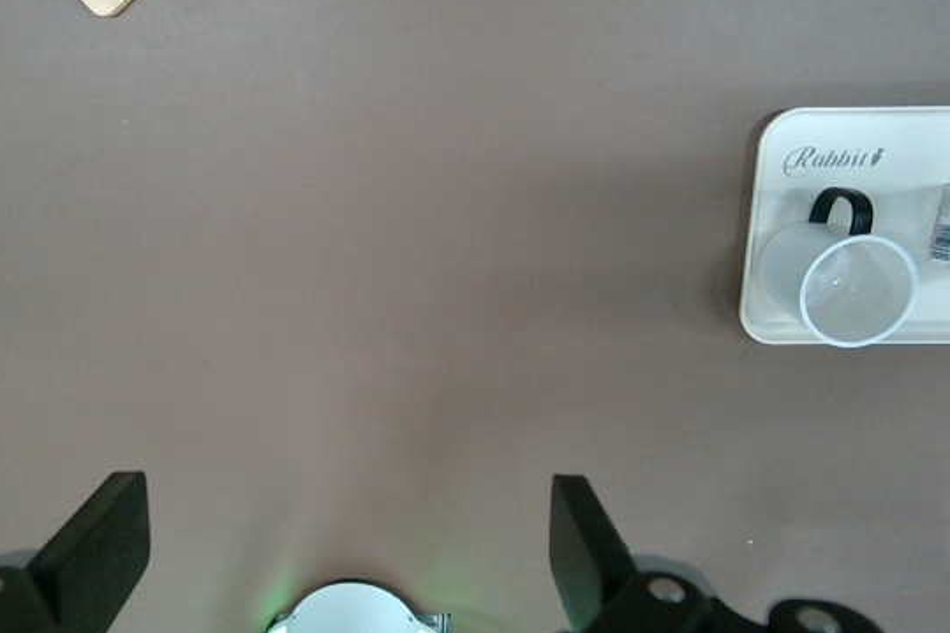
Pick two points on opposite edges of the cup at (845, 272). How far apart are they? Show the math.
Physical size ≈ 9.3 cm
Edges: (796, 317), (884, 238)
Apparent size = √((884 - 796)² + (317 - 238)²) = 118 px
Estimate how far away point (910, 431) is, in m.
0.678
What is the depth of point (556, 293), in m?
0.653
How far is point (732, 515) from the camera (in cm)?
70.4
